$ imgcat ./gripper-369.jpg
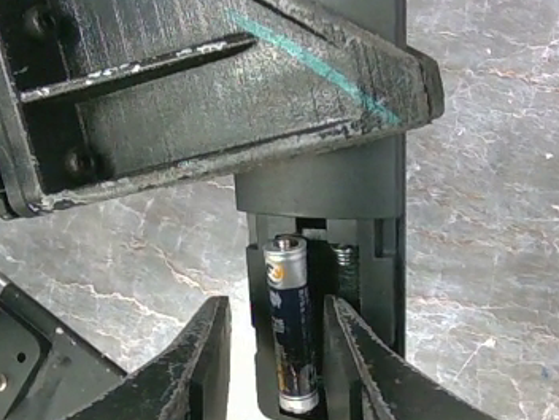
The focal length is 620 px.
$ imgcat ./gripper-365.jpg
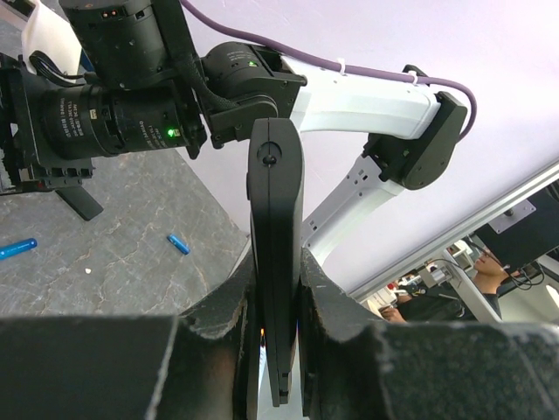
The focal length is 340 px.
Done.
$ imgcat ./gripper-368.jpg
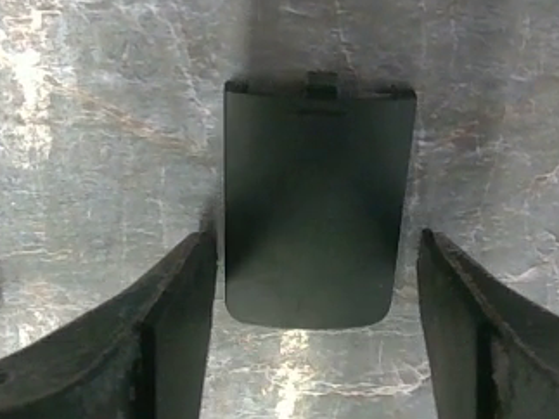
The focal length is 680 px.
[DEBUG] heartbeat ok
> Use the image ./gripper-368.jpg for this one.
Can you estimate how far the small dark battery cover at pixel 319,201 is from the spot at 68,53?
around 0.058 m
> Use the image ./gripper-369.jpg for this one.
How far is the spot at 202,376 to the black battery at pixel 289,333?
around 0.045 m
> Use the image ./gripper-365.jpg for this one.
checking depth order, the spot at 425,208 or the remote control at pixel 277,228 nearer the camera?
the remote control at pixel 277,228
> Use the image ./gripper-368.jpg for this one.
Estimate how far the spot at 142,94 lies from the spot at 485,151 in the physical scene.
around 0.072 m
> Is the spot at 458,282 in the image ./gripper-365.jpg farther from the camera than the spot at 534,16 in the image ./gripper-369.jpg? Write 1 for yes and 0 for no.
1
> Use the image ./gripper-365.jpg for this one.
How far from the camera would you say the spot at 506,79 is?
around 0.759 m
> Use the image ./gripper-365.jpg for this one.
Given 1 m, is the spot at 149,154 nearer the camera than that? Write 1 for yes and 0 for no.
1
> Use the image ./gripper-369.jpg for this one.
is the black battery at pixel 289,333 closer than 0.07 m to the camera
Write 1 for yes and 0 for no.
0
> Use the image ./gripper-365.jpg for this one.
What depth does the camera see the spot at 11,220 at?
around 0.330 m
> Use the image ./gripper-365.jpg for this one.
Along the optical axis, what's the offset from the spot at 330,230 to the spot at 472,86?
around 0.277 m
